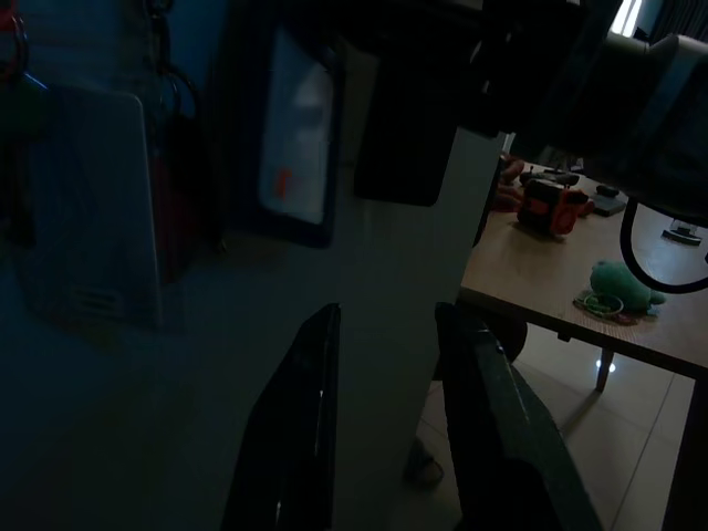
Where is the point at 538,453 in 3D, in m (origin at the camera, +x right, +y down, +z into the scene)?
(0.027, 0.027, 0.064)

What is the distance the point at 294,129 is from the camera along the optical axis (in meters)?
0.198

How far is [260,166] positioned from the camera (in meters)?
0.184

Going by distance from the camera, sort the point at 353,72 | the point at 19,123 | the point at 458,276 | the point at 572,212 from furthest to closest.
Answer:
the point at 572,212
the point at 458,276
the point at 353,72
the point at 19,123

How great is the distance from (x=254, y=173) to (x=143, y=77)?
5.2cm

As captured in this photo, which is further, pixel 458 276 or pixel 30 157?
pixel 458 276

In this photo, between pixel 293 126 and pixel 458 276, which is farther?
pixel 458 276

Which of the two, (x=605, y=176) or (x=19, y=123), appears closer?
(x=19, y=123)

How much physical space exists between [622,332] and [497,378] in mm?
531

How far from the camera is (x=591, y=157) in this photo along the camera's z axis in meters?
0.184

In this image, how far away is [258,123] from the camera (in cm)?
17.8

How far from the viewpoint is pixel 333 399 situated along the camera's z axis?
0.259 feet

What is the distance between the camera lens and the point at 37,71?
0.440 ft

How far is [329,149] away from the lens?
22.5 cm

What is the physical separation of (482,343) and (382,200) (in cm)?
24.1

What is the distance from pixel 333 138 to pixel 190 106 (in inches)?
2.85

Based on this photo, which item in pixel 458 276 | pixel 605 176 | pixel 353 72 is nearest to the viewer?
pixel 605 176

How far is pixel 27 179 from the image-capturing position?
0.144 m

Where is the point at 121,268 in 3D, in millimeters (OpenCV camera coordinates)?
(-85, 1, 160)

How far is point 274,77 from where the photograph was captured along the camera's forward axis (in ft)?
0.590

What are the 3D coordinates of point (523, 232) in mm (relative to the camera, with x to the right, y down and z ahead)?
(316, -60, 821)

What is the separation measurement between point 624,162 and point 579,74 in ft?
0.134

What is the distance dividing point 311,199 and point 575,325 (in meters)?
0.431
